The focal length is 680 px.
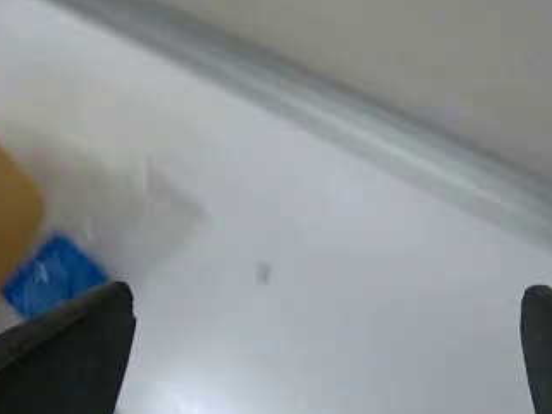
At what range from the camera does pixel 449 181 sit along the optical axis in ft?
1.861

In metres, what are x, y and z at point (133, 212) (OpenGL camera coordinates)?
(-0.130, -0.005, -0.638)

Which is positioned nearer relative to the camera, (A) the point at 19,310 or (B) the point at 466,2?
(B) the point at 466,2

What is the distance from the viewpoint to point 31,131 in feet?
2.369

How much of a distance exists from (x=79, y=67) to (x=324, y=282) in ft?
1.250

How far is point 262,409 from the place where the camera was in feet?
1.694

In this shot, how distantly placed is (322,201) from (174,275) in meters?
0.142

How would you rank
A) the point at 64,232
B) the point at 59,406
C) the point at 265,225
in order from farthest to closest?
the point at 64,232
the point at 265,225
the point at 59,406

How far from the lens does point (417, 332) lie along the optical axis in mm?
512

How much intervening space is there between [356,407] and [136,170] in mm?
311

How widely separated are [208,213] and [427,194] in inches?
7.67

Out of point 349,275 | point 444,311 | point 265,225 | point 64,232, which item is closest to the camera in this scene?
point 444,311

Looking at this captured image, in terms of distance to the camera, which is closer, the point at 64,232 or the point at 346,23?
the point at 346,23

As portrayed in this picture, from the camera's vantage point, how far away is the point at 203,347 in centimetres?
55.4

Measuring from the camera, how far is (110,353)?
14.1 centimetres

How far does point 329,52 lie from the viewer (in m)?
0.632

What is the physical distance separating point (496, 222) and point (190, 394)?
0.922ft

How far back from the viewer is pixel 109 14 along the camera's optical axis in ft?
2.559

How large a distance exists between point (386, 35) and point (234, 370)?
29.6cm

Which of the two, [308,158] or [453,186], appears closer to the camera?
[453,186]

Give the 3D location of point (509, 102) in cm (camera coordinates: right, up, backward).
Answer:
(18.1, 8.1, -50.7)

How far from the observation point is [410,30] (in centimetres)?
51.9

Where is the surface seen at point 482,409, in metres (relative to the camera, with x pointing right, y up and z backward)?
(0.148, -0.146, -0.472)
